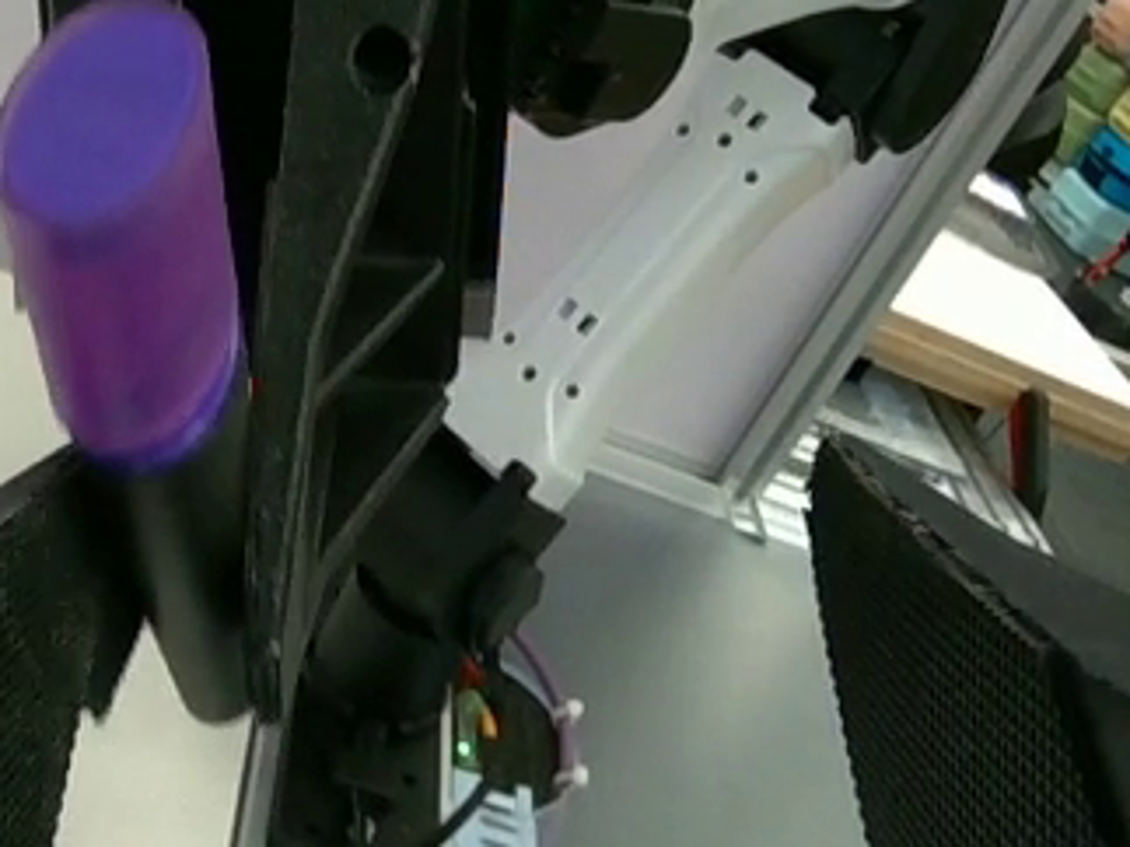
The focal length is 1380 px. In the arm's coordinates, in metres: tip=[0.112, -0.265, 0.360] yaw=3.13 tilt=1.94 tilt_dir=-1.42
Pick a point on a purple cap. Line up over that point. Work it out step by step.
Purple cap: pixel (103, 152)
Going straight down, the gripper lands: below the image
Gap right in the image: about -0.042 m
Gap up in the image: about -0.021 m (as if seen from straight overhead; perspective puts the point's pixel above the landing spot)
Image right, in the arm's axes = (cos(yaw), sin(yaw)) = (cos(3.13), sin(3.13)) = (-1.000, 0.012)
Image up, in the arm's axes = (-sin(yaw), cos(yaw)) = (-0.012, -1.000)
Move = gap right * image right + gap up * image up = -0.042 * (-1.000, 0.012) + (-0.021) * (-0.012, -1.000) = (0.042, 0.020) m
Target = tip + move = (0.112, -0.265) + (0.042, 0.020) = (0.154, -0.245) m
Distance to move = sqrt(0.042^2 + 0.020^2) = 0.047 m
Lined up before moving (within 0.02 m)? 0.047 >= 0.02, so no
